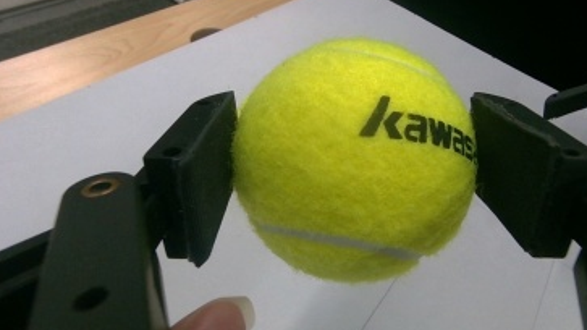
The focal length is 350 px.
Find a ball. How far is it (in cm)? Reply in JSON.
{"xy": [354, 160], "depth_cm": 6.3}
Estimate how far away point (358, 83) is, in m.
0.068
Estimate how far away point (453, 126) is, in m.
0.072
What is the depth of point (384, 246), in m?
0.069
